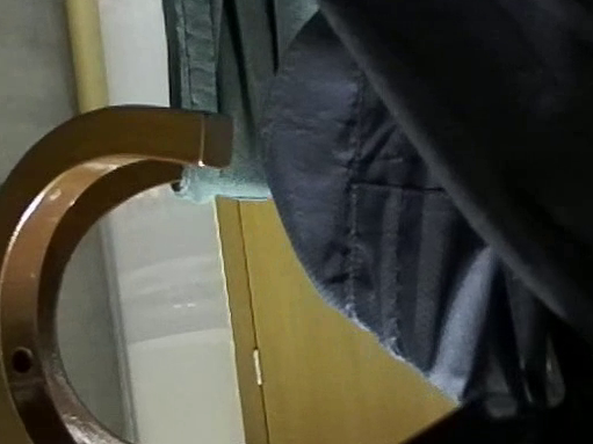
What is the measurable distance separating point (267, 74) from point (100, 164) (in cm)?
13.0

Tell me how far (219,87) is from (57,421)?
161mm

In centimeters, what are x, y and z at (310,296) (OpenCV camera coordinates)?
(4.4, 20.6, 222.6)

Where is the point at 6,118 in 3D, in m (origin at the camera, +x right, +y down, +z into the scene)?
(-0.681, -0.247, 2.117)

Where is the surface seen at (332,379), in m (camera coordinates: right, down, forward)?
(0.103, 0.439, 2.218)

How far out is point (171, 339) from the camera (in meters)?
2.409

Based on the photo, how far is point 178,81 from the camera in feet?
1.273

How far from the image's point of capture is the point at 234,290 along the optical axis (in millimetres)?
2288

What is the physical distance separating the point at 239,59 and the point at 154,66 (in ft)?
6.809

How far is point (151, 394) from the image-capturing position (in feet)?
7.979

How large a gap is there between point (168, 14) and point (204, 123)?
150mm

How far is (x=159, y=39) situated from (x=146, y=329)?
2.737 ft

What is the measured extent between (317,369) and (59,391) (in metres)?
1.923

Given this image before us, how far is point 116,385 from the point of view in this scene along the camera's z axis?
95.99 inches

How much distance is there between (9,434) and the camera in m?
0.320

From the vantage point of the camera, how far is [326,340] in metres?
2.218

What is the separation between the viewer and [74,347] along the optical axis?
2.290 metres

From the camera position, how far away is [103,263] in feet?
8.064
